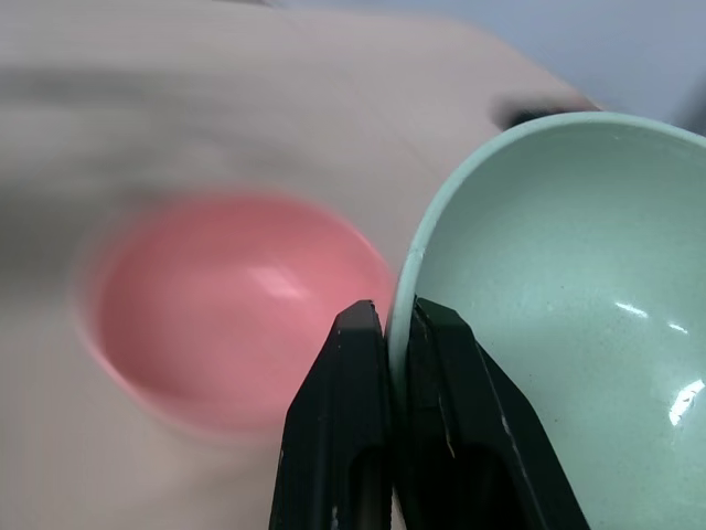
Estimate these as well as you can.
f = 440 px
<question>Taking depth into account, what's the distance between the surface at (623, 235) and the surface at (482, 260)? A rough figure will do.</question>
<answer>2 inches</answer>
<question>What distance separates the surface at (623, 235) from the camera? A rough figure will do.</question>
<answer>5 inches</answer>
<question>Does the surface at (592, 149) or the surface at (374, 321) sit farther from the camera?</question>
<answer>The surface at (592, 149)</answer>
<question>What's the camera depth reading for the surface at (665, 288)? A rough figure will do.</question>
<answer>5 inches</answer>
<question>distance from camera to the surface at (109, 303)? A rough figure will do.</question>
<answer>8 inches</answer>
